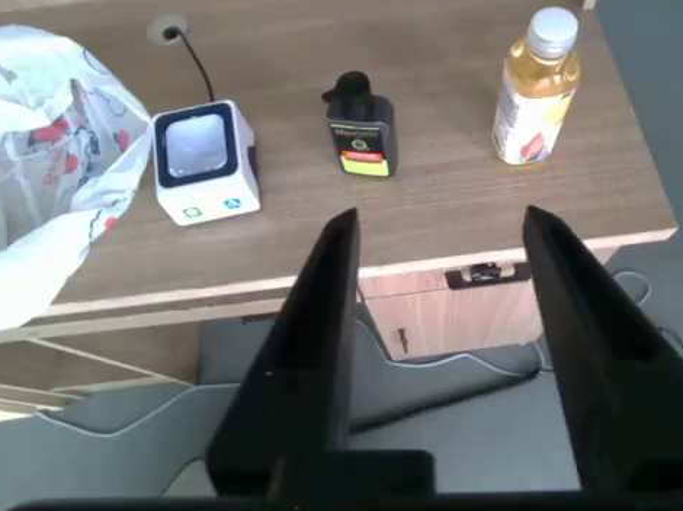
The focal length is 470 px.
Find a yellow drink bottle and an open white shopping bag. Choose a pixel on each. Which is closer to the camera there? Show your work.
Yellow drink bottle: pixel (535, 87), depth: about 42.6 cm
Open white shopping bag: pixel (18, 148), depth: about 59.3 cm
Comparison: 42.6 < 59.3
Closer to the camera: yellow drink bottle
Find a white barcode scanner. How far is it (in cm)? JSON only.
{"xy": [204, 161], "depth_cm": 50.5}
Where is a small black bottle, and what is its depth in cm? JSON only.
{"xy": [358, 128], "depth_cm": 46.1}
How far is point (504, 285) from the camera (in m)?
0.650
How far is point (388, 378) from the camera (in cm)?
114.4
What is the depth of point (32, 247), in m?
0.469
